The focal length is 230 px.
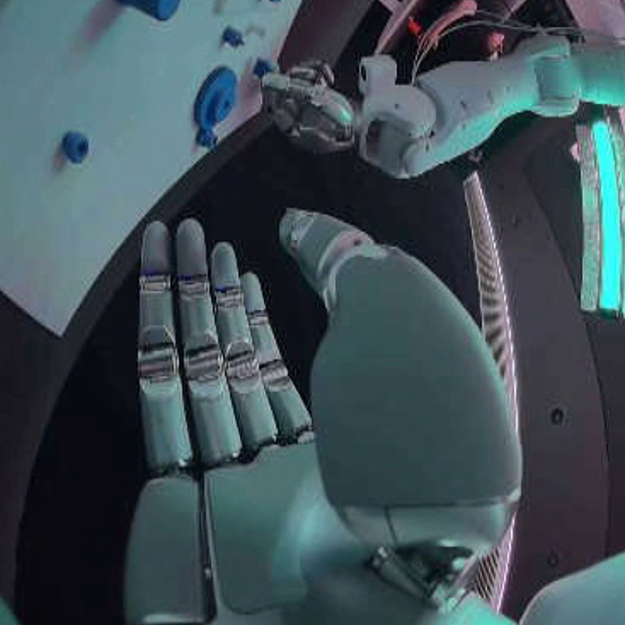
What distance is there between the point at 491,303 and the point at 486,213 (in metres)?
0.97

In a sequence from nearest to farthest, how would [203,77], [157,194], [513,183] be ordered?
[203,77] → [157,194] → [513,183]

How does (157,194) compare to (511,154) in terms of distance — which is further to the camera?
(511,154)

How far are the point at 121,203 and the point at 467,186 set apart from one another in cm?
330.7

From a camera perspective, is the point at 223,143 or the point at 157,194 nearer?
the point at 157,194

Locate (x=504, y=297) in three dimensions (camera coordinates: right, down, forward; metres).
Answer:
(1.485, -0.090, 1.387)

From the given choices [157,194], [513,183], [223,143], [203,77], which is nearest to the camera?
[203,77]

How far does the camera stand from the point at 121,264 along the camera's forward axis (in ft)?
0.70

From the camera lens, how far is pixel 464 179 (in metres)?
2.40

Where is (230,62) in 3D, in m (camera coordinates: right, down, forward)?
(-0.091, -0.216, 0.182)

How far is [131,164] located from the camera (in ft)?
0.48

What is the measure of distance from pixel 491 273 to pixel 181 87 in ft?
7.20

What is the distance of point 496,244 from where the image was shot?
1650 millimetres

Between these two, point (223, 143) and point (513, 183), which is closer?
point (223, 143)

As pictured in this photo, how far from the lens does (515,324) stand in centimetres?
123.5

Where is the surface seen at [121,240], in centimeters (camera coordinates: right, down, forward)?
(-20.5, -6.0, 19.1)

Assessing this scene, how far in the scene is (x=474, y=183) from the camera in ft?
7.41

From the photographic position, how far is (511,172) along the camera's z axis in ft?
5.59

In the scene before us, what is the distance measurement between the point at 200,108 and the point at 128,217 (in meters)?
0.12

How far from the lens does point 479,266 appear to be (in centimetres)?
173.9

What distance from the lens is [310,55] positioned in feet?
1.18

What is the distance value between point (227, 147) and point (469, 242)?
2.30 metres

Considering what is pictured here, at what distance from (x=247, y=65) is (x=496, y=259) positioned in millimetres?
2189
